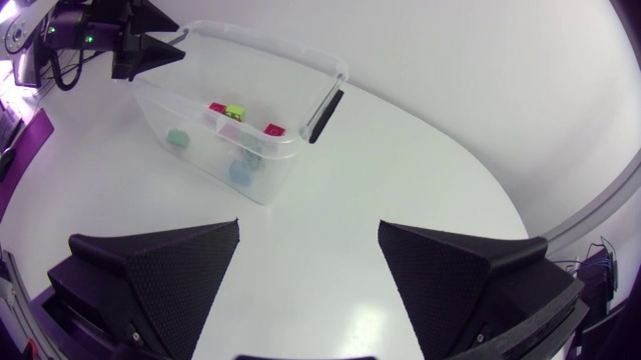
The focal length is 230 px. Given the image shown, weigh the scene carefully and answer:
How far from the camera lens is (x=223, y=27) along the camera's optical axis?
0.300 metres

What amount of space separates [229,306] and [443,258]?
279 mm

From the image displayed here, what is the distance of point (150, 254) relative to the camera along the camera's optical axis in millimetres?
44

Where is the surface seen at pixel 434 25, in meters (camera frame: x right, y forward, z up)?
(0.270, 0.375, 0.316)

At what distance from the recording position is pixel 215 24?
0.987ft

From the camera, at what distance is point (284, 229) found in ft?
1.050

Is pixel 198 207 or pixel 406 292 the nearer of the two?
pixel 406 292

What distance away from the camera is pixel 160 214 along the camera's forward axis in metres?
0.286

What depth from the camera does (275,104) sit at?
0.371m

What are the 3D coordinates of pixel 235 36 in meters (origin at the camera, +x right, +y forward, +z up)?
(-0.121, 0.306, 0.211)

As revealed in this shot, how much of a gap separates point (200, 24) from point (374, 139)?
0.405 m

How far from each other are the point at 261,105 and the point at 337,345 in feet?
1.306

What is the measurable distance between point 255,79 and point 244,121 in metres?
0.099

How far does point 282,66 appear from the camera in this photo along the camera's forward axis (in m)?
0.318

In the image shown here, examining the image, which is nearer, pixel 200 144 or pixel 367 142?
pixel 200 144

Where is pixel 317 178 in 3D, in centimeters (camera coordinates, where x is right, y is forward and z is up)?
(1.1, 38.2, -1.7)

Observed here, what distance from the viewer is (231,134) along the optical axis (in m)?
0.187

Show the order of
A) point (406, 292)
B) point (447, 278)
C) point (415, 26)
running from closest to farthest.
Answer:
point (447, 278), point (406, 292), point (415, 26)

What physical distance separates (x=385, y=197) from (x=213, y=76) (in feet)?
1.267

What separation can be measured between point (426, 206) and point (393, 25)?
40.2cm

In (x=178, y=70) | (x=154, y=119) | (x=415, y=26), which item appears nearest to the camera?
(x=154, y=119)

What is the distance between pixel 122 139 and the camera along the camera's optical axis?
337 millimetres
